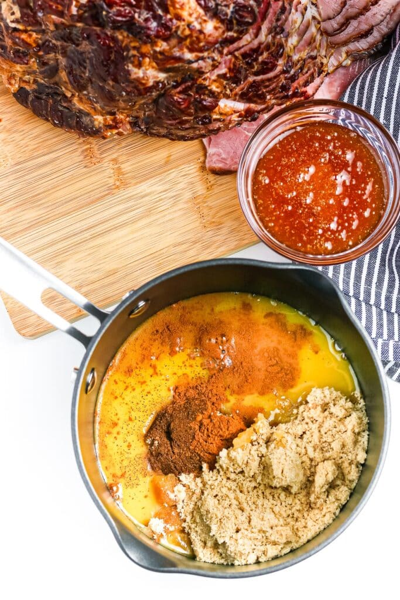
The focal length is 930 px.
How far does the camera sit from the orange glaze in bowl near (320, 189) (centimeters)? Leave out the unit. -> 54.4
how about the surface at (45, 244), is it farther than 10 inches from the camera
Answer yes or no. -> yes
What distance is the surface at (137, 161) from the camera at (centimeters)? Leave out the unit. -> 56.8
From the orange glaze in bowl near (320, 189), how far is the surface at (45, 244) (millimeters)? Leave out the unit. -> 170
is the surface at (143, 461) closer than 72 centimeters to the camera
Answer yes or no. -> yes
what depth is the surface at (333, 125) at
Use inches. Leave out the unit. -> 21.8
